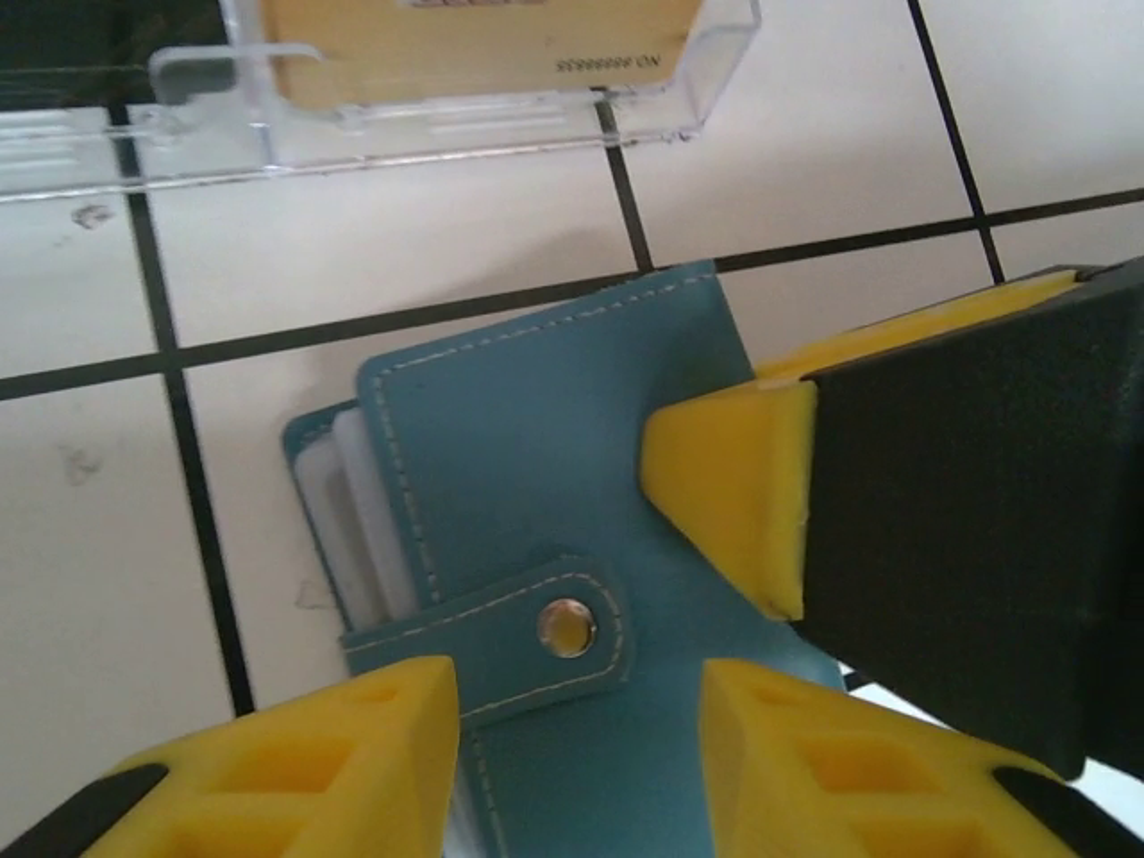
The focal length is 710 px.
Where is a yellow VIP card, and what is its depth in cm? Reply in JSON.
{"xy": [390, 49], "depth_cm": 13.6}
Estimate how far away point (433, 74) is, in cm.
14.4
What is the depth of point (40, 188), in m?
0.130
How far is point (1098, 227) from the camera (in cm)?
20.0
